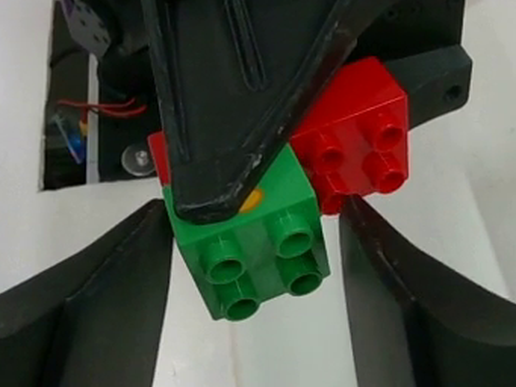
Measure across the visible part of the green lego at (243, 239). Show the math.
Actual size ≈ 3.1 cm
Opposite edges: (184, 259), (319, 215)
Apparent size = √((319 - 184)² + (259 - 215)²) = 142 px
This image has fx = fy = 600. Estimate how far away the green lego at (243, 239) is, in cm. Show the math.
Distance from the camera = focal length · actual size / apparent size = 600 · 3.1 / 142 = 13.1 cm
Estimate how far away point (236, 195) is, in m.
0.126
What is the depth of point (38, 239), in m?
0.425
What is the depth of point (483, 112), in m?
0.505
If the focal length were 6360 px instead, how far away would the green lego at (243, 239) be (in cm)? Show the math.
Distance from the camera = focal length · actual size / apparent size = 6360 · 3.1 / 142 = 138.8 cm
